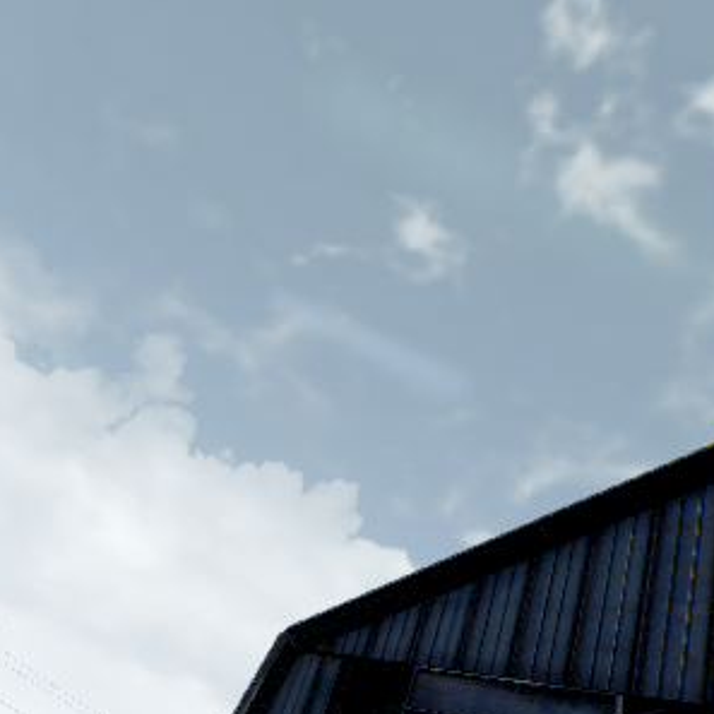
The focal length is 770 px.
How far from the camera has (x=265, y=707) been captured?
19.3m

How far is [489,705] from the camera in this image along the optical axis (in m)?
16.3

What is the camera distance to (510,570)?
18529 mm

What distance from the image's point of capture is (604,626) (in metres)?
16.4

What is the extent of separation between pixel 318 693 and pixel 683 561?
29.6 feet

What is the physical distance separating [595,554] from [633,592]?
128 cm

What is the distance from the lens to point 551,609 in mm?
17298

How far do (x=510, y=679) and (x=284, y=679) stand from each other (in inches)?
252

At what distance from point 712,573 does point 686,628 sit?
1277 millimetres

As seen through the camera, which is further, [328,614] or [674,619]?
[328,614]

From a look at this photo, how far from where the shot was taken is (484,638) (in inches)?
694

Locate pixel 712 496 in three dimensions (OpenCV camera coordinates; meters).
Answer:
(7.31, 3.11, 17.27)

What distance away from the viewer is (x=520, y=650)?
55.7 feet

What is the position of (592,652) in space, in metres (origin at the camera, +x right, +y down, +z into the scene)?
(4.70, 6.20, 16.15)

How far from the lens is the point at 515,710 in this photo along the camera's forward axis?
15913mm

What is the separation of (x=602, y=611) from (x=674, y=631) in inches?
57.1

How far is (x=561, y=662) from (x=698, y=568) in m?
3.31

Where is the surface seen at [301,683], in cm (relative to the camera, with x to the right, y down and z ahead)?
(-151, 867, 1938)

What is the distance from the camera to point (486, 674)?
16892 mm
